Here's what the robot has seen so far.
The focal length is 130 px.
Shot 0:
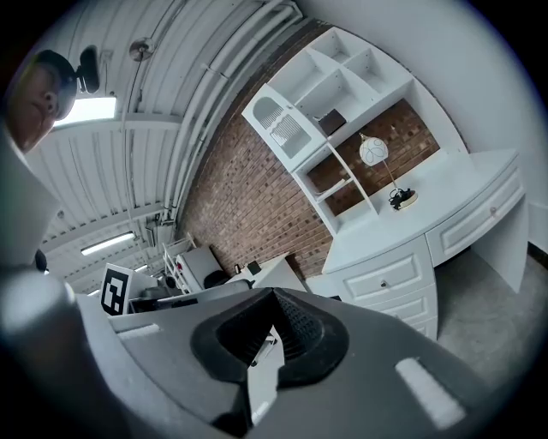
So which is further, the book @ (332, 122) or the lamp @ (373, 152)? book
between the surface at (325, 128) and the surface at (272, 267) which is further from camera surface at (272, 267)
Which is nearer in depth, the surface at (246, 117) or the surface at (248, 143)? surface at (246, 117)
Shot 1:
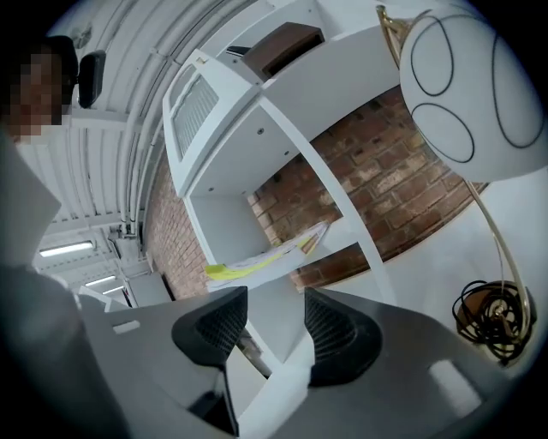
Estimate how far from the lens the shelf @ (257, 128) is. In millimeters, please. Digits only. 213
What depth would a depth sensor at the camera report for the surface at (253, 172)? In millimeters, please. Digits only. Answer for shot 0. 1333
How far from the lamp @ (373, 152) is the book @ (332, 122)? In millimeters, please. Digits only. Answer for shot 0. 299
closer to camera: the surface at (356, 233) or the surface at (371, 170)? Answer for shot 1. surface at (356, 233)
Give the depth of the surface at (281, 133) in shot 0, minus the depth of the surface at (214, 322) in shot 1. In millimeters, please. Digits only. 697
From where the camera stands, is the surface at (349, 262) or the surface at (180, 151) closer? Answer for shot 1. surface at (180, 151)
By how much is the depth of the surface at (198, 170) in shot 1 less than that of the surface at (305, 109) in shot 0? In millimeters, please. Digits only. 452
